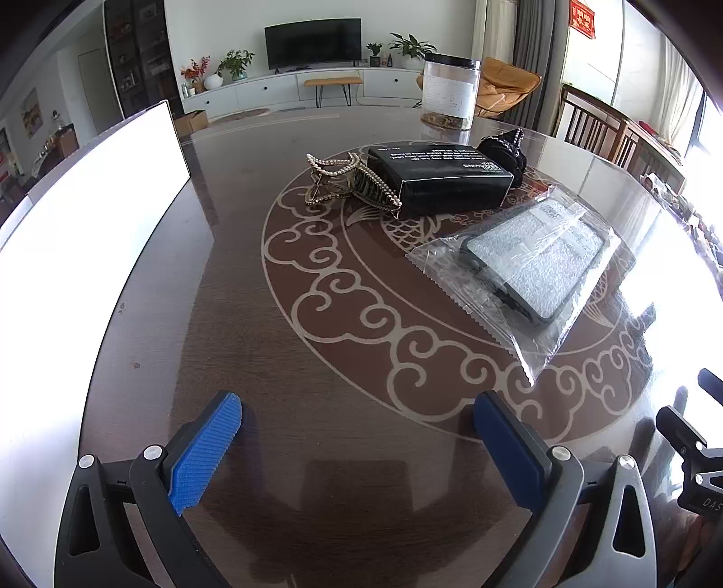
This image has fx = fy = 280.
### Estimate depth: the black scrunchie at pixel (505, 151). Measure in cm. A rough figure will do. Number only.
19

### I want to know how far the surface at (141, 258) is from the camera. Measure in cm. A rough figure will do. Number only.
17

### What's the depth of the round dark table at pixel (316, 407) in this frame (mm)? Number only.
114

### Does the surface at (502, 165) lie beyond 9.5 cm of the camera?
Yes.

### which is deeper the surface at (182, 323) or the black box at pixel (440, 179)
black box at pixel (440, 179)

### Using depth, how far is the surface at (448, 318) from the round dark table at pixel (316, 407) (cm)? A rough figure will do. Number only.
8

